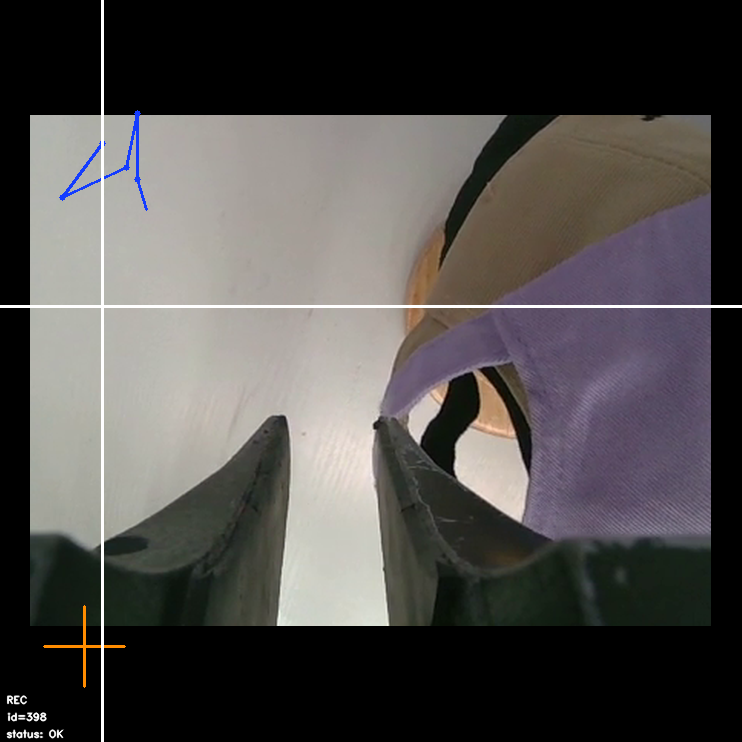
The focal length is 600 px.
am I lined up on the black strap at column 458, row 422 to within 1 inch no
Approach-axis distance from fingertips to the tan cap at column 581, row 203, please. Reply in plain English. Approx. 2.3 inches.
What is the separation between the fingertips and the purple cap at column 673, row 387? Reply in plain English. It's 3.2 inches.
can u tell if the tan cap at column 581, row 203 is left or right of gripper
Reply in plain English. Right!
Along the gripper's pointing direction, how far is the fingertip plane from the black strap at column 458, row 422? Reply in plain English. The black strap at column 458, row 422 is 1.3 inches ahead.
